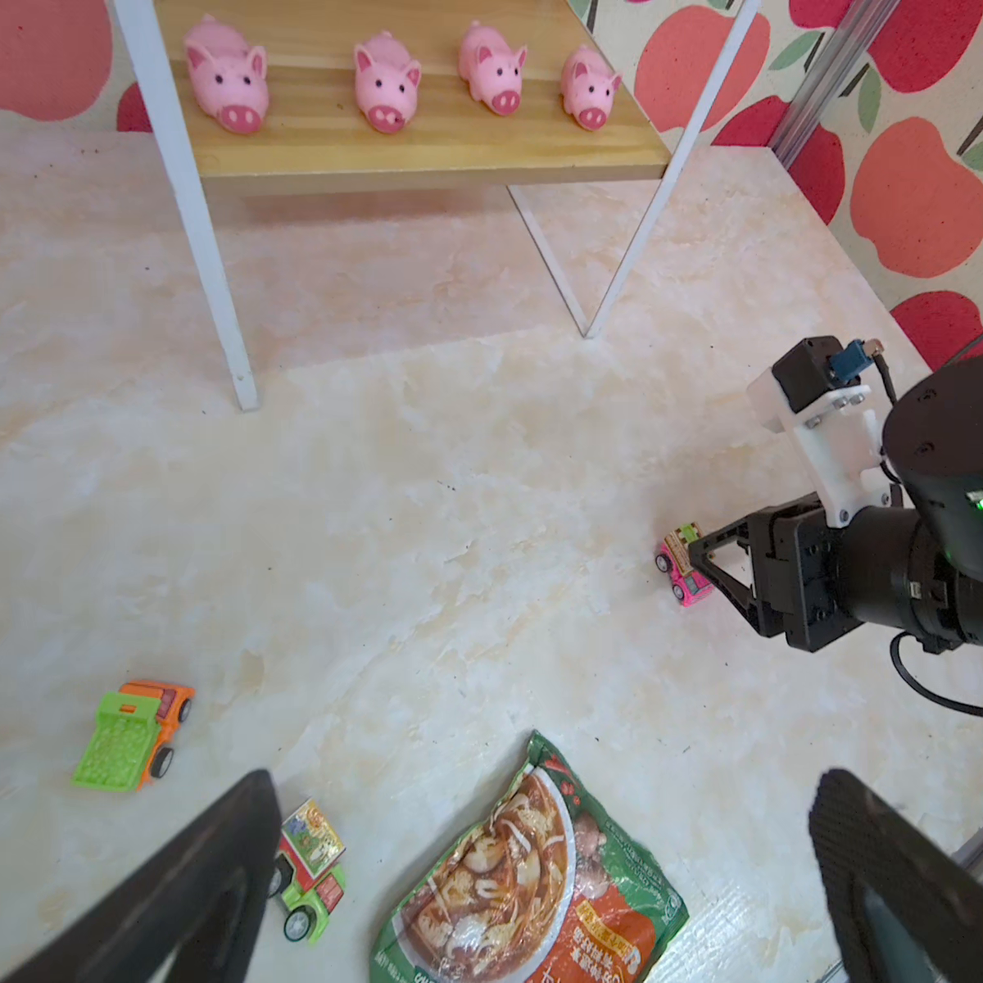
Supposing the image were spun a quarter turn four times, would the small green truck at (306, 868) lie to the right or left of the flat green-and-orange snack packet at (532, 885)?
1: left
2: right
1

Which would a vertical shutter slit moving right-to-left across the frame expose last, the green-and-orange dump truck at (137, 737) or the small green truck at (306, 868)?
1: the green-and-orange dump truck
2: the small green truck
1

If I flick the green-and-orange dump truck at (137, 737) sideways toward whichever left-or-right border of the image is closest, does it go right or left?
1: right
2: left
2

